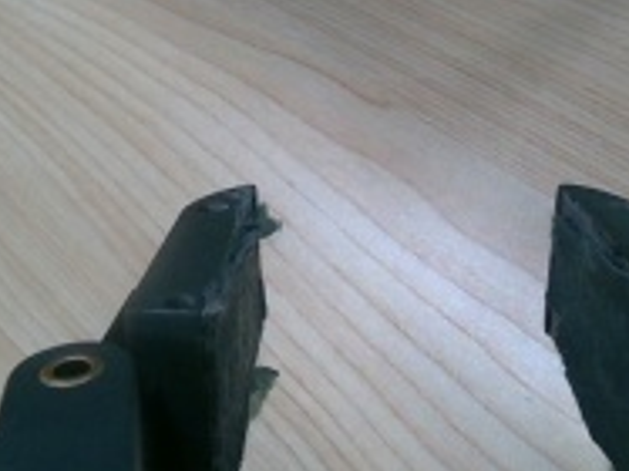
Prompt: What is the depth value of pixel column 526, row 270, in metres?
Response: Around 0.168 metres.

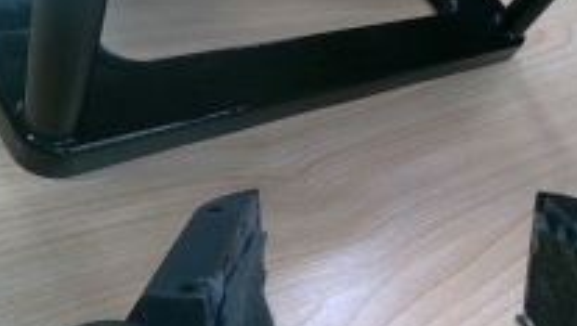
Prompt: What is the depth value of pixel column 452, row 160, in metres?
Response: Around 0.268 metres.

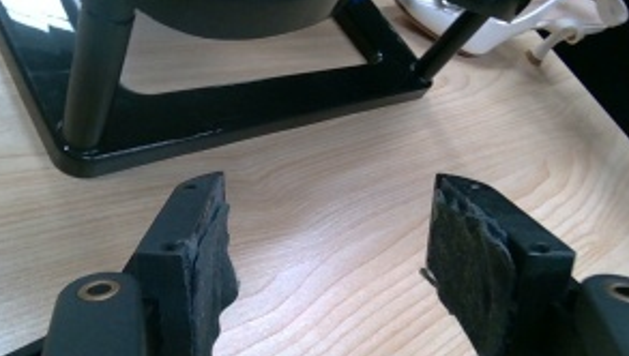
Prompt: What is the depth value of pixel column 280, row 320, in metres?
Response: Around 0.195 metres.

